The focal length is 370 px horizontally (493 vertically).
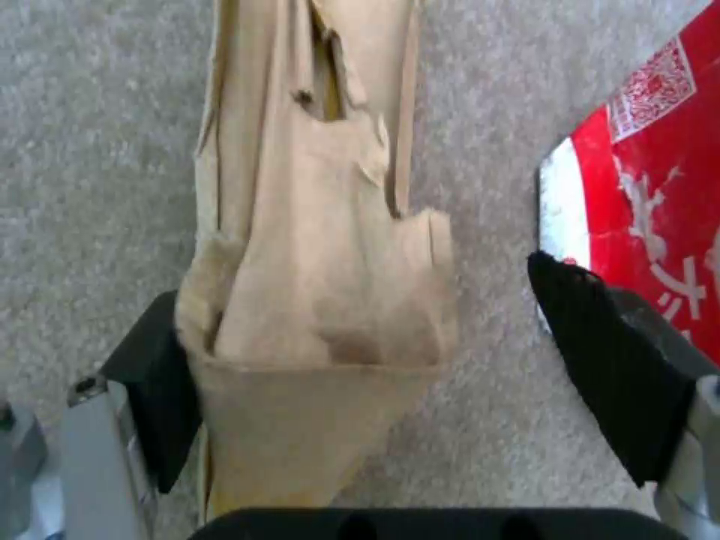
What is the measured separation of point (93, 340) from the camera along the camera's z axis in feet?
0.380

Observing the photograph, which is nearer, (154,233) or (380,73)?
(154,233)

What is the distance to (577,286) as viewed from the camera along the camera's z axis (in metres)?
0.102

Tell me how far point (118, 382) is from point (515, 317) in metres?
0.159

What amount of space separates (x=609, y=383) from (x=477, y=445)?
0.075 m

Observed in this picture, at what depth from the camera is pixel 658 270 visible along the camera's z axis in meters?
0.162

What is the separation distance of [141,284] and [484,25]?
0.188 metres

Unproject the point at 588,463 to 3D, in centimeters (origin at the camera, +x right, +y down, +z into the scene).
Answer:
(11.0, 7.0, 17.5)

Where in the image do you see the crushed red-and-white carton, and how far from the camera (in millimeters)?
(653, 172), 169 millimeters

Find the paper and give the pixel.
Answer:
(322,247)

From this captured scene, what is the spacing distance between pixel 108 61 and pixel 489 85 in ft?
0.556

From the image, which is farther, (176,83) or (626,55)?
(626,55)

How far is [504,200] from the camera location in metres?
0.183

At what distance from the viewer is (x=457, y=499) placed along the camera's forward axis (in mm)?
150

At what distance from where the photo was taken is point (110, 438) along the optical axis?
2.53 inches

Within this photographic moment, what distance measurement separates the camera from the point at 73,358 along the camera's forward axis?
0.113 metres

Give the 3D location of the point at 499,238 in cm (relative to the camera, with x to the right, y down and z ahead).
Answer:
(6.8, -1.1, 17.8)

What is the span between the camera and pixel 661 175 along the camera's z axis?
0.166 metres

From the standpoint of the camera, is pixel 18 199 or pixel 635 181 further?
pixel 635 181
